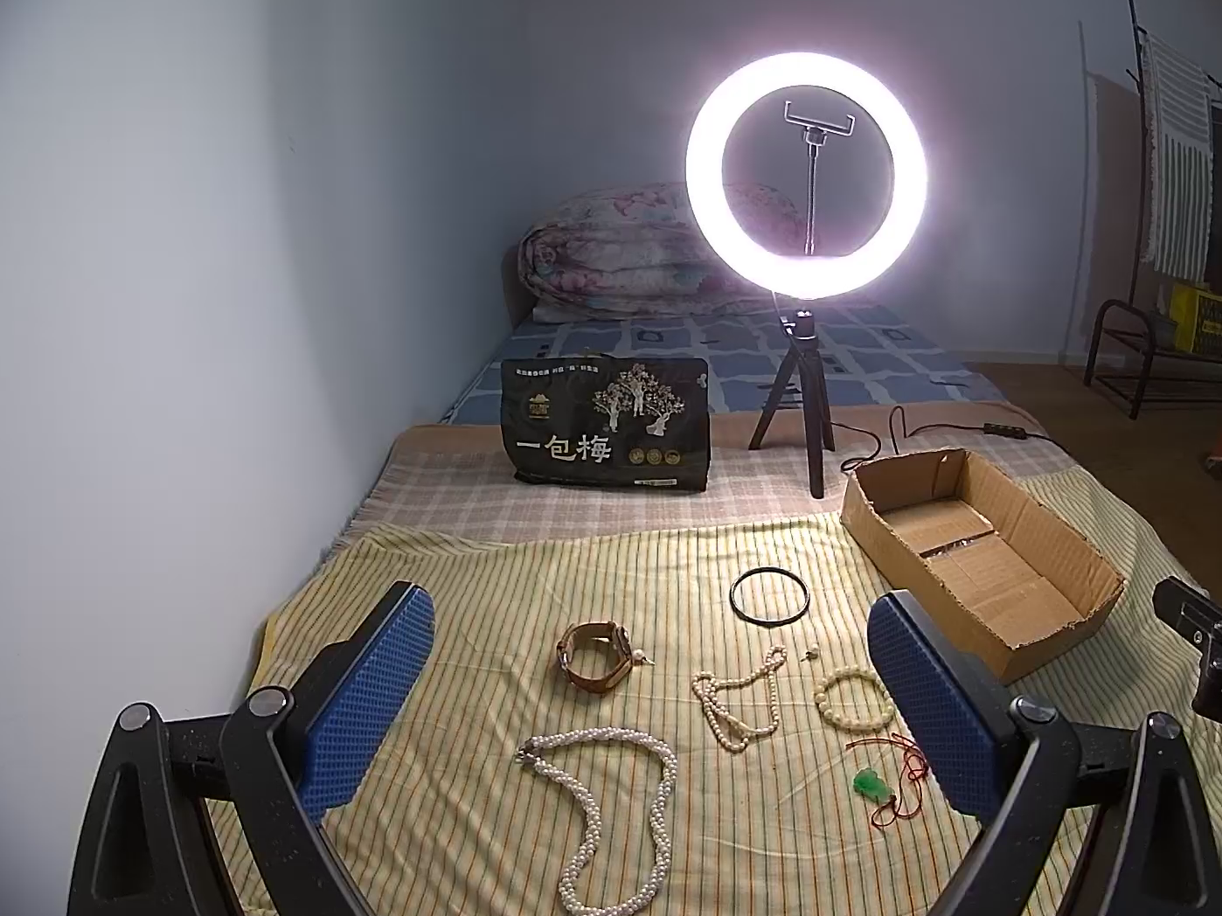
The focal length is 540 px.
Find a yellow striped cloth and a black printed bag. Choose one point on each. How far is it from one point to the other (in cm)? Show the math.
Yellow striped cloth: pixel (468, 586), depth ≈ 46.4 cm
Black printed bag: pixel (607, 433), depth ≈ 59.3 cm
Difference across the image ≈ 18.7 cm
Depth difference = 59.3 − 46.4 = 12.9 cm
Total distance = √(difference across the image² + depth difference²) = √(18.7² + 12.9²) = 22.7 cm
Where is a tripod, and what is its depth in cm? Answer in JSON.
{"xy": [807, 376], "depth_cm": 57.7}
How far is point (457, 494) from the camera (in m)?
0.609
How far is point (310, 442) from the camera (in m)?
0.500
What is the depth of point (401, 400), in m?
0.724
